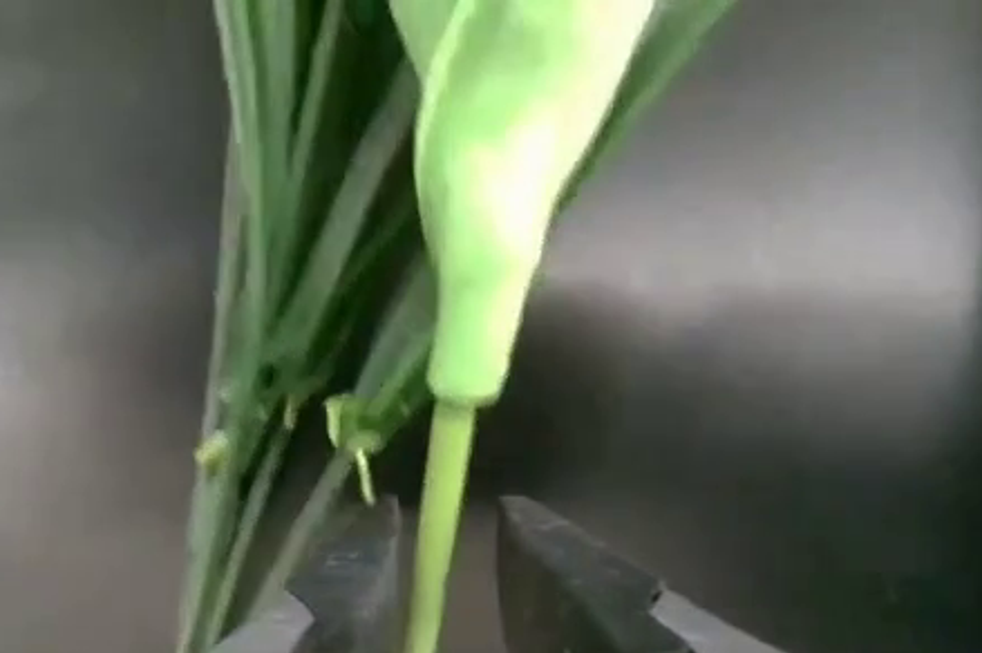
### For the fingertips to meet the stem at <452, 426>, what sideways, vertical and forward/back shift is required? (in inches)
left by 0.1 inches, then up by 0.8 inches, then back by 0.4 inches

